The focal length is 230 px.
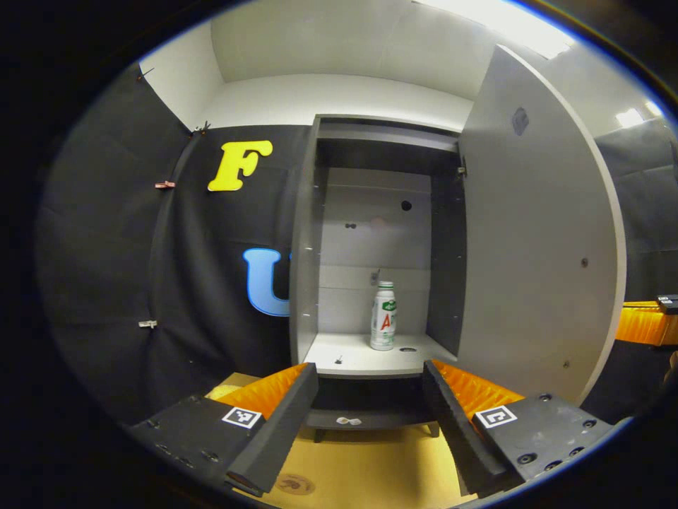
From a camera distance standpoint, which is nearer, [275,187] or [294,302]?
[294,302]

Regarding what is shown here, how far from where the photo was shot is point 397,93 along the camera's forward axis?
113.1cm

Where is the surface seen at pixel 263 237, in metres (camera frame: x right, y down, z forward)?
(-0.320, -0.082, 0.919)

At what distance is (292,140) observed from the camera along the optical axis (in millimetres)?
998

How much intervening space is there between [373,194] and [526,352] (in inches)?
26.16

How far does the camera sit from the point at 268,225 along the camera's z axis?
0.927 metres

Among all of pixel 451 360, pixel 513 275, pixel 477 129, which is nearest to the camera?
pixel 513 275

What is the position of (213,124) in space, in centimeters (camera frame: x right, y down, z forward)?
(-77.8, -86.2, 97.7)

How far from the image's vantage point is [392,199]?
2.372 feet

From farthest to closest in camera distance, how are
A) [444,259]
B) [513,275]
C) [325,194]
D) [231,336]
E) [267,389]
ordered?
[231,336], [325,194], [444,259], [513,275], [267,389]

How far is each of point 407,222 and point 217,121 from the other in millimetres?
1273

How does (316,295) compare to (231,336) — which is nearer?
(316,295)

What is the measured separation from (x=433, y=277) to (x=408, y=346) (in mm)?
257

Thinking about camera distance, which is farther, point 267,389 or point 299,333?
point 299,333

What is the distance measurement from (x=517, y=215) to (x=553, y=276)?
0.435ft

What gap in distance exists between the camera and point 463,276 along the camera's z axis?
17.96 inches

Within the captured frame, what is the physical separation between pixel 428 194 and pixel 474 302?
1.574 feet

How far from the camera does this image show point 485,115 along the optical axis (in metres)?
0.313

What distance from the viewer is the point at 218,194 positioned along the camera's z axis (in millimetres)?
919

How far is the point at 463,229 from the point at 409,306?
0.360 meters

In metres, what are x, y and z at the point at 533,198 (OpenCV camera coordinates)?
(0.280, -0.096, 0.230)

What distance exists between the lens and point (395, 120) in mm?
435

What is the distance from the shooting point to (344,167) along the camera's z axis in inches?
28.17
